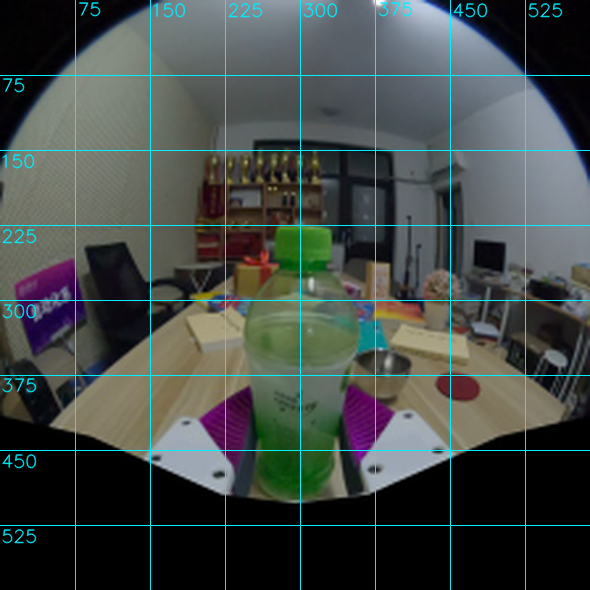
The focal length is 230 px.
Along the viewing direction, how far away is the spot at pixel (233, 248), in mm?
3160 millimeters.
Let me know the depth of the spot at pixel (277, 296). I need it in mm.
94 millimeters.
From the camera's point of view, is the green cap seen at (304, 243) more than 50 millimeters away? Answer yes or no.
Yes.
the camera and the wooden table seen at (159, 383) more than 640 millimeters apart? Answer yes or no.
No.
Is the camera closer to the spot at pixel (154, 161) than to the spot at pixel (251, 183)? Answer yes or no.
Yes.
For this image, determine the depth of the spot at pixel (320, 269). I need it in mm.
101 millimeters.
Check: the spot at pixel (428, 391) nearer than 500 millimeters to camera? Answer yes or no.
Yes.
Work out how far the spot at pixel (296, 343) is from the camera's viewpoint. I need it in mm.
86 millimeters.
